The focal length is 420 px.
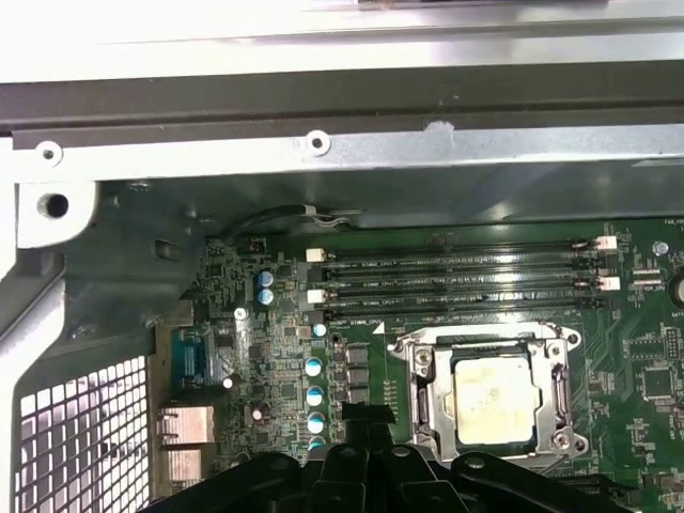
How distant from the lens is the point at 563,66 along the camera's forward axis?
7.9 cm

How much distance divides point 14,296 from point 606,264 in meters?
0.238

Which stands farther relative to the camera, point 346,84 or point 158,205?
point 158,205

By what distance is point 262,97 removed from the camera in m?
0.078

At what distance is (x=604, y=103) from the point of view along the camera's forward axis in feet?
0.259

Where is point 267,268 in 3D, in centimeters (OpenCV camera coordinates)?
(-4.0, 0.4, 22.9)

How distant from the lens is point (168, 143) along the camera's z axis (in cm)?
7.8

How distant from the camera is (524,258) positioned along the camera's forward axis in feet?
0.747

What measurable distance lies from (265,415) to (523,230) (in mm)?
169

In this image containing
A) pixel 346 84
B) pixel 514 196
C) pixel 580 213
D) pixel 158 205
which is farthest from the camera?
pixel 580 213

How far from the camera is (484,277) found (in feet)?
0.746

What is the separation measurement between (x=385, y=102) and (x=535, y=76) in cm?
2.9

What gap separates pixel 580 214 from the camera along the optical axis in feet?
0.714

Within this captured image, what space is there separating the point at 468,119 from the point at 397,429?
0.186 m

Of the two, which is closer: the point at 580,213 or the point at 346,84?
the point at 346,84

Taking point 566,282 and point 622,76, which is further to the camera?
point 566,282

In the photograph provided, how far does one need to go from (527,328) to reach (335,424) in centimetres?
11.5

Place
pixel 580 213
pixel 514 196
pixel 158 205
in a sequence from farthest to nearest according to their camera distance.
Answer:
1. pixel 580 213
2. pixel 514 196
3. pixel 158 205

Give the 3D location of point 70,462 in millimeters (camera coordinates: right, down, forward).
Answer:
(-87, 64, 134)

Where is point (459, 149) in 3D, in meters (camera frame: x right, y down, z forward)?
(0.022, -0.021, 0.080)

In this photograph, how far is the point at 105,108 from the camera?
78 mm

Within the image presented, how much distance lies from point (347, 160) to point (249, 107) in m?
0.021

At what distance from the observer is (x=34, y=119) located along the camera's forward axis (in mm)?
77
